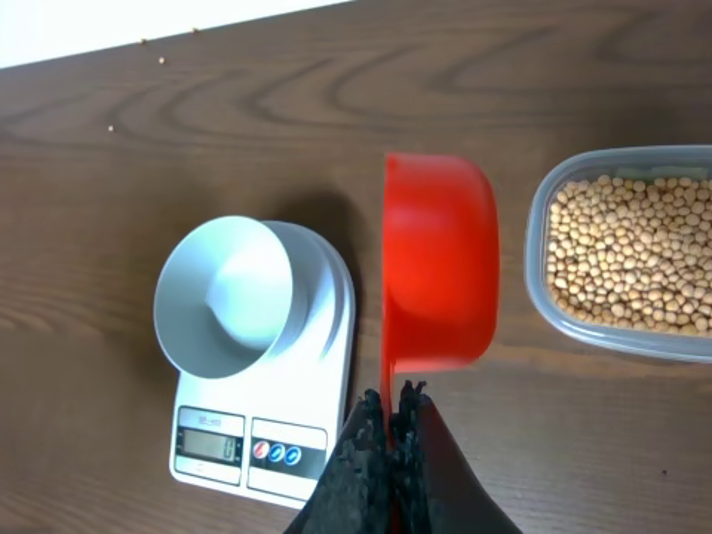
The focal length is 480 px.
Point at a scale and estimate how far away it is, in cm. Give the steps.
Position in the image: (257, 417)
Edge pixels: (164, 351), (347, 371)
Size in pixels = sqrt((347 - 164)^2 + (371 - 351)^2) = 184 px
True size ≈ 13.5 cm
Distance = focal length * true size / size in pixels = 480 * 13.5 / 184 = 35.2 cm
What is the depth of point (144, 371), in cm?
45.6
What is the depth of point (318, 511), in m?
0.062
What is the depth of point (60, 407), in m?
0.482
